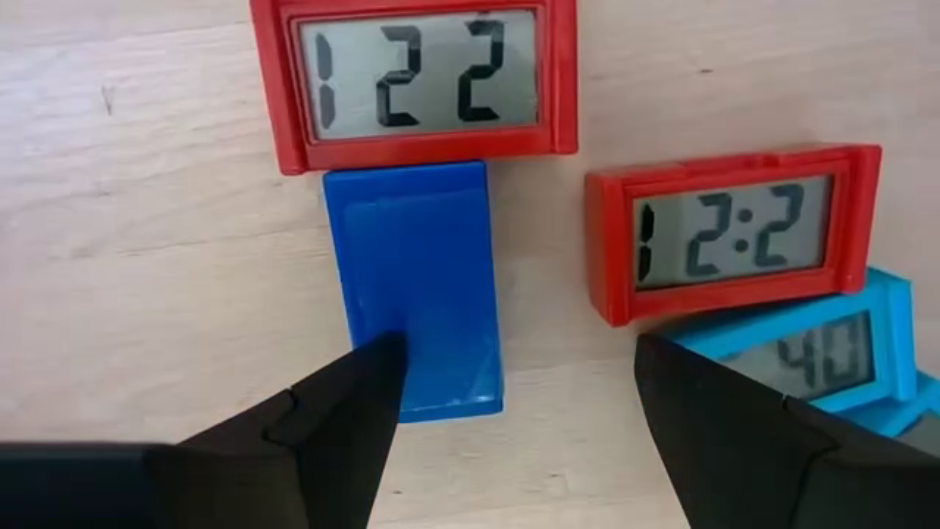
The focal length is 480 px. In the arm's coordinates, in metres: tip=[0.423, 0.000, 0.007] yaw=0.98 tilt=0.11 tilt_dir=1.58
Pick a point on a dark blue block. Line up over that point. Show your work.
Dark blue block: at (411, 279)
Where the gripper would land: (508, 326)
Offset right in the picture: about -0.023 m
Offset up in the picture: about 0.018 m
Picture right, in the arm's axes = (cos(yaw), sin(yaw)) = (cos(0.98), sin(0.98)) = (0.557, 0.830)
Picture up, in the arm's axes = (-sin(yaw), cos(yaw)) = (-0.830, 0.557)
Move = offset right * picture right + offset up * picture up = -0.023 * (0.557, 0.830) + 0.018 * (-0.830, 0.557) = (-0.028, -0.009) m
Target = tip + move = (0.423, 0.000) + (-0.028, -0.009) = (0.395, -0.009) m
Length of the move = sqrt((-0.028)^2 + (-0.009)^2) = 0.029 m
Lined up to begin with (within 0.02 m)? 0.029 >= 0.02, so no
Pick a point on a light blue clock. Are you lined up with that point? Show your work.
Light blue clock: at (801, 353)
Where the gripper would land: (508, 326)
Offset right in the picture: about 0.068 m
Offset up in the picture: about -0.003 m
Picture right, in the arm's axes = (cos(yaw), sin(yaw)) = (cos(0.98), sin(0.98)) = (0.557, 0.830)
Picture up, in the arm's axes = (-sin(yaw), cos(yaw)) = (-0.830, 0.557)
Move = offset right * picture right + offset up * picture up = 0.068 * (0.557, 0.830) + (-0.003) * (-0.830, 0.557) = (0.040, 0.055) m
Target = tip + move = (0.423, 0.000) + (0.040, 0.055) = (0.463, 0.055) m
Length of the move = sqrt(0.040^2 + 0.055^2) = 0.068 m
Lined up (within 0.02 m)? 0.068 >= 0.02, so no
